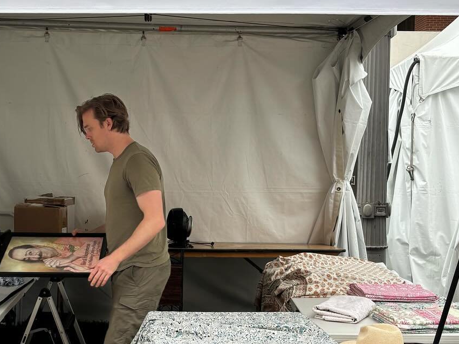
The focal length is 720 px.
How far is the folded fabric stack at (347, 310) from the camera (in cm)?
372.5
